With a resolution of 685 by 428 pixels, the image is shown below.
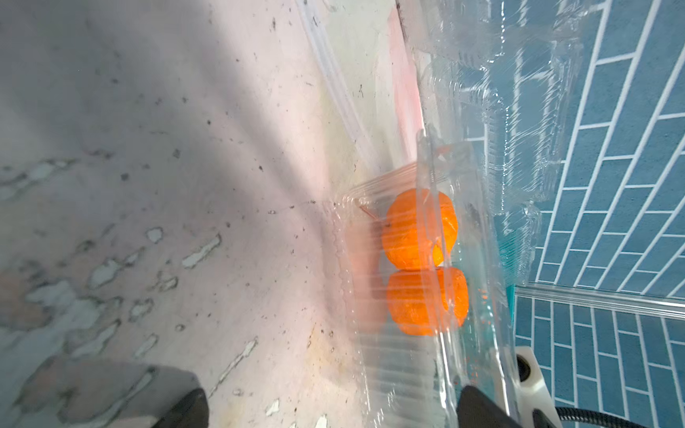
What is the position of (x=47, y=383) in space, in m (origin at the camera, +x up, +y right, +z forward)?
(-0.037, -0.070, 0.057)

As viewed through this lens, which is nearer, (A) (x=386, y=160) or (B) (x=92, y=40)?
(B) (x=92, y=40)

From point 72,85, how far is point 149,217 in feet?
0.109

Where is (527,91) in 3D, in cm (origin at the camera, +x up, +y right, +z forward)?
(17.5, 28.6, 43.8)

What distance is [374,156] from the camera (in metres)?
0.209

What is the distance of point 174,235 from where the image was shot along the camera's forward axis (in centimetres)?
8.3

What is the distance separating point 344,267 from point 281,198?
6.8 cm

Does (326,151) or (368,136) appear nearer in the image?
(326,151)

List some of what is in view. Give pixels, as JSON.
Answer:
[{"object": "oranges", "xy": [419, 265]}]

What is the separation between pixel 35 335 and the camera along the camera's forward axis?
0.056 metres

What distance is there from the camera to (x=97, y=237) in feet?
0.218

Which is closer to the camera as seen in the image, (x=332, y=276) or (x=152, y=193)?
(x=152, y=193)

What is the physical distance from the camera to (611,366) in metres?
0.620

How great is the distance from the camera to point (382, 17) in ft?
0.697

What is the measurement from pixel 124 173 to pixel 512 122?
55.2 cm

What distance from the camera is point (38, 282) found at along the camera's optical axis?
5.7cm

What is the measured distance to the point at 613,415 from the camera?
56.5 cm

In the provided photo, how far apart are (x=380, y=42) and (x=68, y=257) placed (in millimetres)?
220
